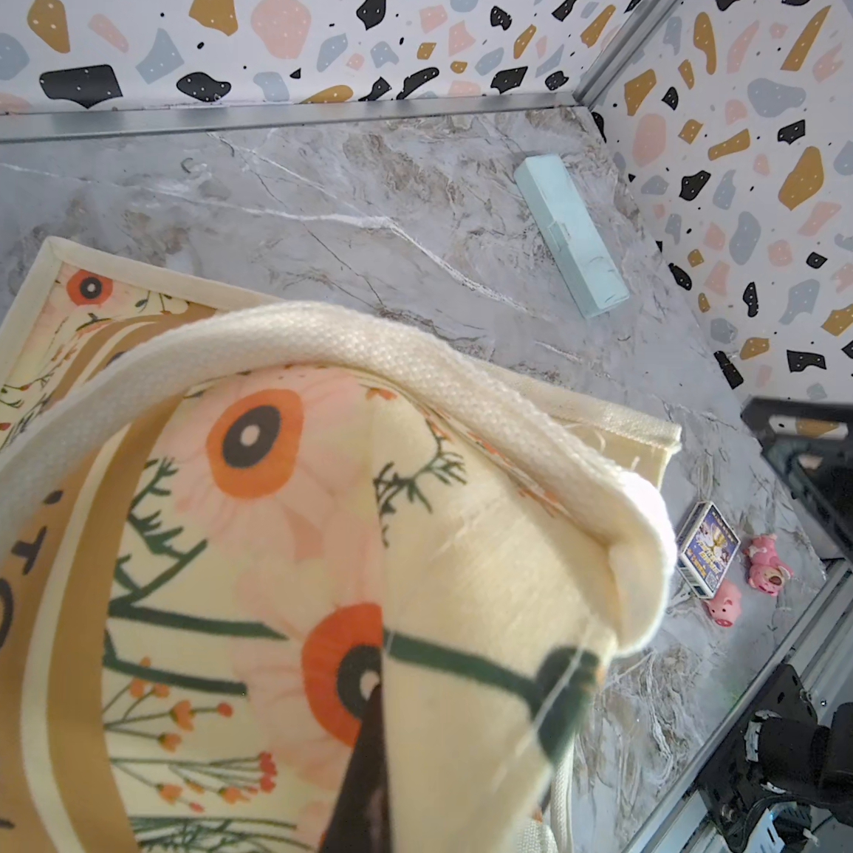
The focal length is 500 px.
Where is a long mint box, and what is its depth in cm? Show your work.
Location: (570, 234)
Endpoints: (531, 155), (609, 309)
Apparent size = √((609 − 531)² + (309 − 155)²) = 173 px
Actual size ≈ 19.9 cm
Distance from the camera = focal length × actual size ÷ apparent size = 500 × 19.9 ÷ 173 = 57.5 cm
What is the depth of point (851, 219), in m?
0.599
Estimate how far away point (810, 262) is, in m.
0.642
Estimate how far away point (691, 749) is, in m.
0.498
